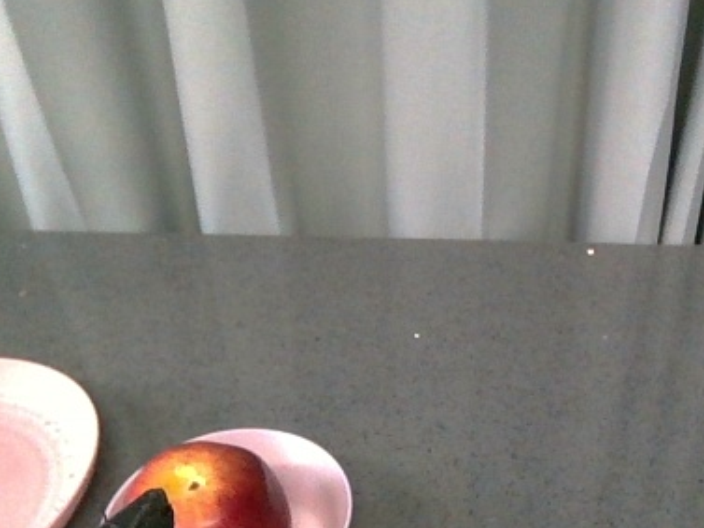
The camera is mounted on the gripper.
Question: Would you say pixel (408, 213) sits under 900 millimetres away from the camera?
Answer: Yes

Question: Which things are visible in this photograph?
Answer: A red-and-yellow fruit in a pink dish, part of another pink dish, a dark gripper tip, a grey speckled surface and a pale curtain are visible.

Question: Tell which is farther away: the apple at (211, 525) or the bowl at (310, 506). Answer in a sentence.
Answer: From the camera's viewpoint, the farther of the apple at (211, 525) and the bowl at (310, 506) is the bowl.

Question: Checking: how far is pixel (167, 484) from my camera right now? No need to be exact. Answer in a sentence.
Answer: The range from the camera to pixel (167, 484) is 335 millimetres.

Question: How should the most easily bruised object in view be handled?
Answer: The red-and-yellow fruit should be grasped gently around its sides, with only light pressure.

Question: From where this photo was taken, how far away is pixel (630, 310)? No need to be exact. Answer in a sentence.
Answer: Along the camera's viewing axis, pixel (630, 310) is 592 millimetres out.

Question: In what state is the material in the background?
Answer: Hanging in loose vertical folds

